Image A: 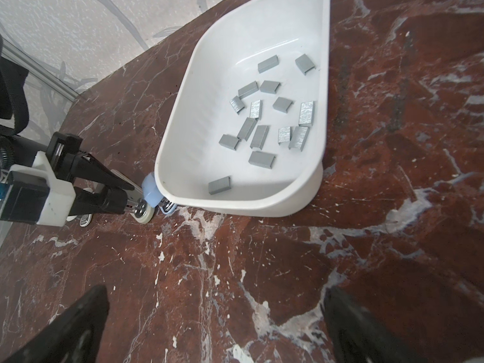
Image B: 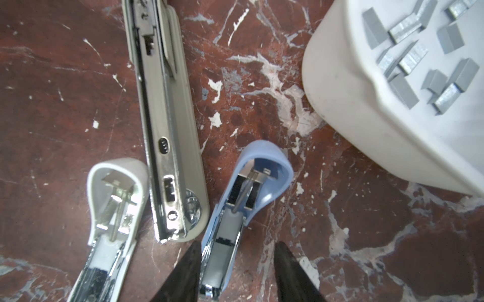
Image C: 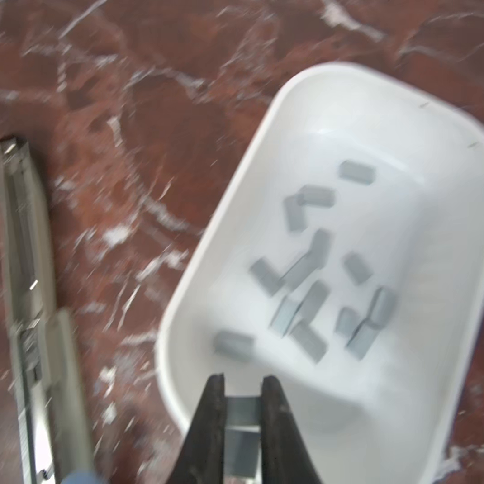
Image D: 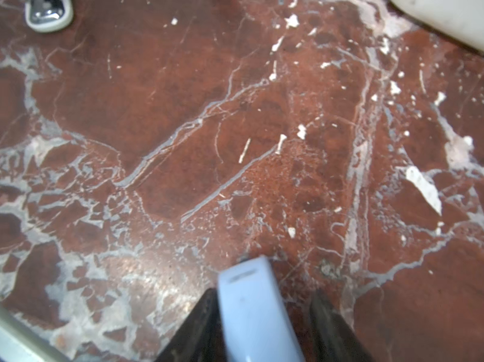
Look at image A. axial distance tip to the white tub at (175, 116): 19.3 cm.
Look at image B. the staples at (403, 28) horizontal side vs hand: Right.
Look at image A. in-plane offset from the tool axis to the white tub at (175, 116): 4.0 cm to the left / 2.6 cm up.
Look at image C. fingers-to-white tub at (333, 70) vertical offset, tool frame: 7.5 cm up.
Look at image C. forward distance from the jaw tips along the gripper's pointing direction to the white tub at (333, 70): 17.5 cm.
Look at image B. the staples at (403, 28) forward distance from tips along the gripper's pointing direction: 10.4 cm.
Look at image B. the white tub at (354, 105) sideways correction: 6.6 cm to the right.
